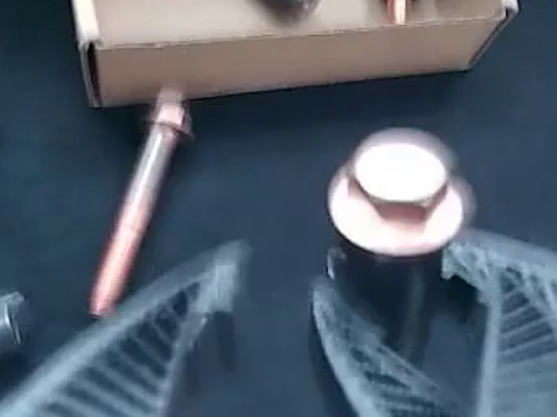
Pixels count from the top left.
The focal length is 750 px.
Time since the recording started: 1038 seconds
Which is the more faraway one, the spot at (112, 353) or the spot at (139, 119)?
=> The farther one is the spot at (139, 119).
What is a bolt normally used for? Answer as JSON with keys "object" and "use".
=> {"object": "bolt", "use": "fastening parts together"}
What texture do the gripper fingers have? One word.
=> Ribbed
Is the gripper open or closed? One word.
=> Open
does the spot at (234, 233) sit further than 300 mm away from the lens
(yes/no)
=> No.
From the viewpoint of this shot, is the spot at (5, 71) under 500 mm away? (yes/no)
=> Yes.
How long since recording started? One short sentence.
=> The recording started 1038 seconds ago.
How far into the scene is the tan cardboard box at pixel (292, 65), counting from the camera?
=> Roughly 248 mm.
